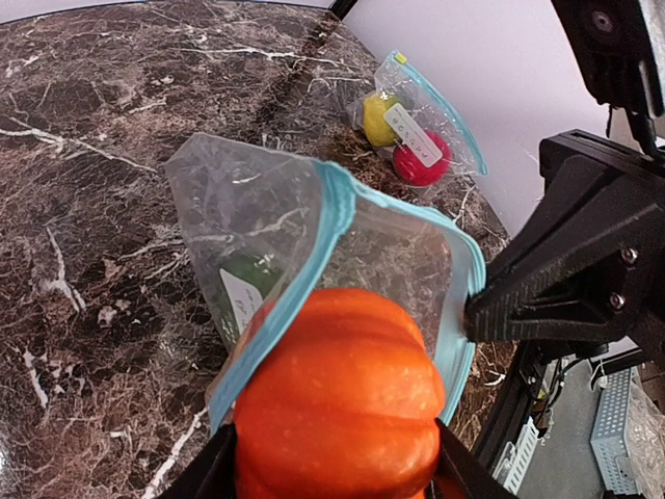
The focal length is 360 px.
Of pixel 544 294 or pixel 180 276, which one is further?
pixel 180 276

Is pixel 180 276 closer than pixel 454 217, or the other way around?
pixel 180 276

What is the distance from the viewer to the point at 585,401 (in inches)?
21.83

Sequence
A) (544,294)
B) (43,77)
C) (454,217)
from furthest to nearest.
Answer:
(454,217) > (43,77) > (544,294)

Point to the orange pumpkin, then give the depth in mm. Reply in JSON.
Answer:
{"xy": [337, 394], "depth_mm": 70}

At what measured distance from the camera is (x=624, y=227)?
0.274ft

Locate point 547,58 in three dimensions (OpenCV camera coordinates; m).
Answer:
(0.403, -0.346, 0.490)

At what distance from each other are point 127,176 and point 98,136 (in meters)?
0.052

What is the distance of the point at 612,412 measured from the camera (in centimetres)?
52.7

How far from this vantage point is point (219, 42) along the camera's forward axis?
402 mm

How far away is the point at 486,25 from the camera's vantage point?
0.532 m

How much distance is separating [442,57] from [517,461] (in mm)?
717

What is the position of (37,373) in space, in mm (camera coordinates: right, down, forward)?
(-188, 81, 172)

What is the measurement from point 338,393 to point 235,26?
0.525 m

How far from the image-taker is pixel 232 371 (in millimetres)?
82

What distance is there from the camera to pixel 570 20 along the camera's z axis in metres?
0.078

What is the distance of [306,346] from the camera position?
77 mm

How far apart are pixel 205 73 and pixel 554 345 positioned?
616 millimetres
